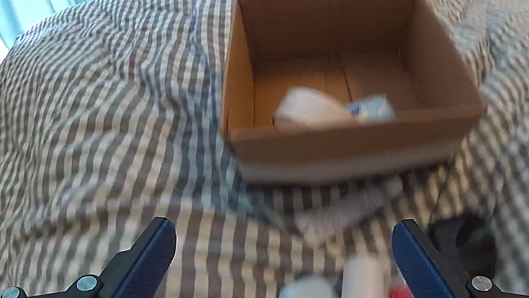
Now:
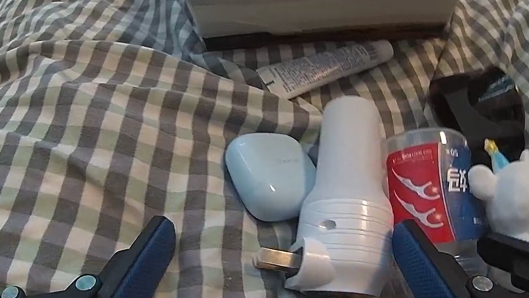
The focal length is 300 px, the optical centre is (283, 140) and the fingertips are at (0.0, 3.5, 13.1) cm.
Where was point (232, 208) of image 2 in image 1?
out of view
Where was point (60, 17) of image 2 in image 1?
[121, 162]
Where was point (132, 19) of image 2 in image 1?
[181, 152]
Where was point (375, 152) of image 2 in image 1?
out of view
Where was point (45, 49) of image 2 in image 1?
[122, 211]
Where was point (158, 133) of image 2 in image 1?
[233, 284]
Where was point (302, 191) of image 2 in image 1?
out of view
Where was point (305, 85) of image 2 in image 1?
[332, 230]
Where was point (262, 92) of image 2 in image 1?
[301, 246]
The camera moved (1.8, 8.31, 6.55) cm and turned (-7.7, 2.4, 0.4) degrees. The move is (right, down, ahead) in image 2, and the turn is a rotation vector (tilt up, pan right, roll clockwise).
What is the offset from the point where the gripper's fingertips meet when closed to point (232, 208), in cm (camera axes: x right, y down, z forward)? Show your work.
Same point in image 1: out of view, so can't triangulate
Estimated depth: about 13.1 cm
Right of the camera = (x - centre x) * depth / focal length = (232 - 283) * 13.1 / 300 = -2.2 cm
Down from the camera = (y - centre y) * depth / focal length = (208 - 140) * 13.1 / 300 = 3.0 cm
Offset = (right, down, depth) - fingertips = (-2.2, 3.0, 13.1) - (0.0, 3.5, 13.1) = (-2.2, -0.5, 0.0) cm
Between the fingers? maybe
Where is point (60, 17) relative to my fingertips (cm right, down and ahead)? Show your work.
Same point in image 1: (121, 162)
Lens distortion: too large to triangulate
Estimated depth: about 17.1 cm
Right of the camera: about -17.3 cm
Down from the camera: about -9.5 cm
Offset = (right, down, depth) - fingertips = (-17.3, -9.5, 17.1) - (0.0, 3.5, 13.1) = (-17.3, -13.0, 4.0) cm
Between the fingers? no
